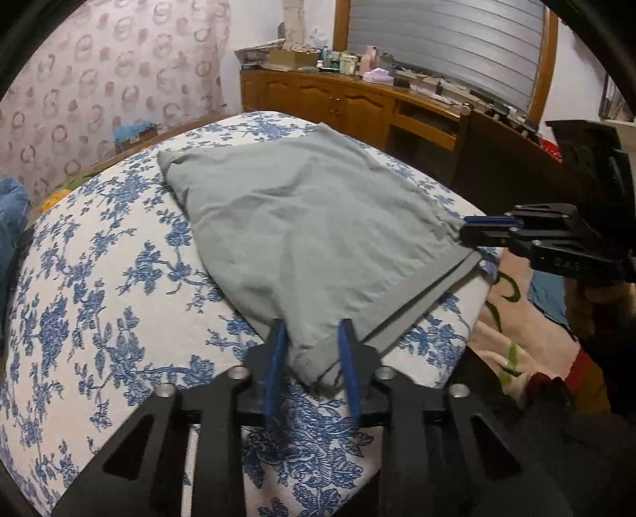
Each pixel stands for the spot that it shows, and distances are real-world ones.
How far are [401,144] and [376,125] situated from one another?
199mm

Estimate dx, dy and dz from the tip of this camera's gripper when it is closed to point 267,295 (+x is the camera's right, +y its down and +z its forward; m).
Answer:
(-0.025, -0.019, 0.006)

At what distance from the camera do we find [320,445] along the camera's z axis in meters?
0.096

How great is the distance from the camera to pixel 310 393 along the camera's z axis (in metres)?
0.113

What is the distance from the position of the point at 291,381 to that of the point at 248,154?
235 millimetres

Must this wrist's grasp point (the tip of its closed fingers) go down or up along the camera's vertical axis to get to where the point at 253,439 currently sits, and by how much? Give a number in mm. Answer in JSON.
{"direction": "down", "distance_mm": 49}

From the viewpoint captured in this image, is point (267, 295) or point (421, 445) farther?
point (267, 295)

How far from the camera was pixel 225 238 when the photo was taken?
0.530 ft

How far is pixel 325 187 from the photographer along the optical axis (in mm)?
212

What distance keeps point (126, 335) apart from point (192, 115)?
2139 mm

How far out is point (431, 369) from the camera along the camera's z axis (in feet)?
0.399

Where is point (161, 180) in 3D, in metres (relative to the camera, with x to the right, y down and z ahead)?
(-0.173, -0.101, 0.233)

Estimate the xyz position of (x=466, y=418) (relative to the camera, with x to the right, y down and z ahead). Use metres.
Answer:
(0.045, 0.044, 0.050)

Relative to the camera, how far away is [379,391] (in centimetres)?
7.2

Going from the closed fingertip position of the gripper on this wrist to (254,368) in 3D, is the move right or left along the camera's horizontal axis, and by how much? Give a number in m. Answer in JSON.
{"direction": "left", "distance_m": 0.021}

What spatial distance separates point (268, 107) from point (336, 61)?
667 mm

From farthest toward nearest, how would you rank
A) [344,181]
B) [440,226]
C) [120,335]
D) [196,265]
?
1. [344,181]
2. [440,226]
3. [196,265]
4. [120,335]

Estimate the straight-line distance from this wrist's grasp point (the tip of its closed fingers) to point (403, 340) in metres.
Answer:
0.055

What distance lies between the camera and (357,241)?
17.3cm

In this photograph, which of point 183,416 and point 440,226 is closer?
point 183,416

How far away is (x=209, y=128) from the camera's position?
0.341m

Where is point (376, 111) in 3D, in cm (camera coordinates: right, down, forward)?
(34.1, -82.6, 108.1)

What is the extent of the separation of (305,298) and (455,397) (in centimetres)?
9.7

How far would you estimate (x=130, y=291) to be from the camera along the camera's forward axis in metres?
0.140

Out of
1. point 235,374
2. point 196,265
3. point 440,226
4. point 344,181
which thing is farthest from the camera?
point 344,181

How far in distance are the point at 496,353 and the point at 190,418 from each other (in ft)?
1.580

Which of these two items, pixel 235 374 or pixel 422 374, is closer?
pixel 235 374
